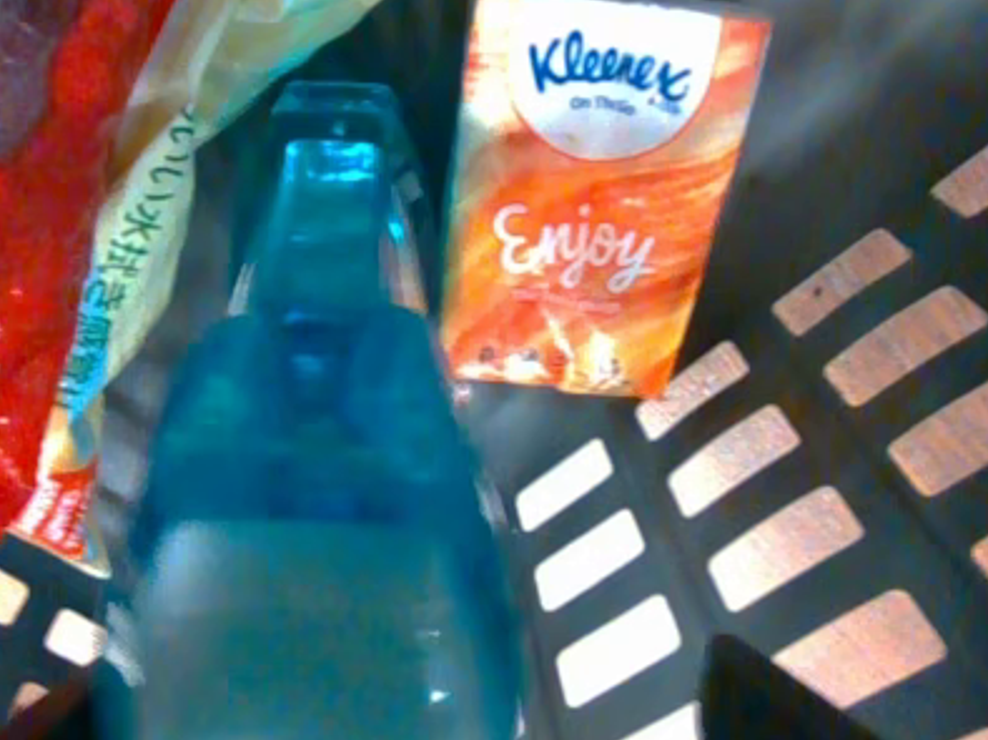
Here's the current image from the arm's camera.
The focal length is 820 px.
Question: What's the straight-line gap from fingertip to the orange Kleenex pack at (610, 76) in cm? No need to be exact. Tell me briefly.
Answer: Looks like 10 cm.

